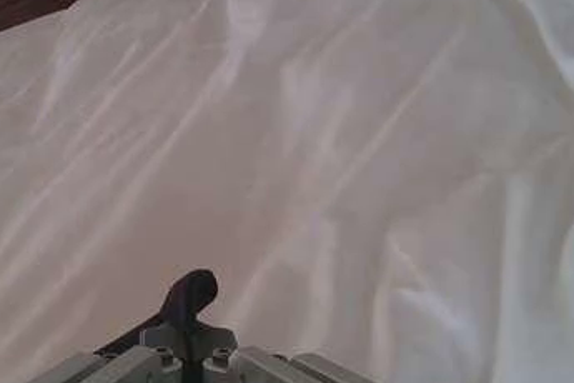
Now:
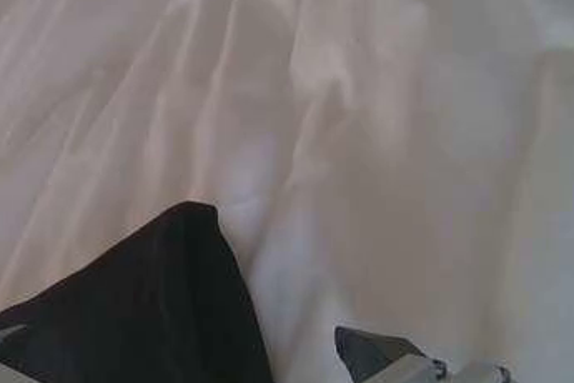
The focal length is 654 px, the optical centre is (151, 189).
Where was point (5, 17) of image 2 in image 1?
[36, 193]
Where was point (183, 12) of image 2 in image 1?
[299, 278]
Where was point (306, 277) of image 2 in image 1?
out of view
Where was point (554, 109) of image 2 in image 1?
out of view
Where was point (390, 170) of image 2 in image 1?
out of view
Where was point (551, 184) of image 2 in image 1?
out of view
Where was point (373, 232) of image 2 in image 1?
out of view
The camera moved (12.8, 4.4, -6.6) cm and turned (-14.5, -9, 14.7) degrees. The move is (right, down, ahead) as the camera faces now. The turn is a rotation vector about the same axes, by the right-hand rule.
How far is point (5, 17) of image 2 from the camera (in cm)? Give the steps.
In image 1: (36, 193)
Lens distortion: small
Corrected for the turn = (36, 193) rotated by (14.5, 9, -14.7) degrees = (121, 44)
Disparity in x = 121 - 5 = 116 px
Pixels from centre = 121 - 151 = -30 px
Depth = (focal length * move right - pixels from centre * move ahead) / disparity = (654 * 12.8 - (-30) * (-6.6)) / 116 = (8371.2 - 198) / 116 = 8173.2 / 116 = 70.5 cm
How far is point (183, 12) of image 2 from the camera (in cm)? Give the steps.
In image 1: (299, 278)
Lens distortion: small
Corrected for the turn = (299, 278) rotated by (14.5, 9, -14.7) degrees = (410, 57)
Disparity in x = 410 - 183 = 227 px
Pixels from centre = 410 - 151 = 259 px
Depth = (focal length * move right - pixels from centre * move ahead) / disparity = (654 * 12.8 - 259 * (-6.6)) / 227 = (8371.2 - (-1709.4)) / 227 = 10080.6 / 227 = 44.4 cm
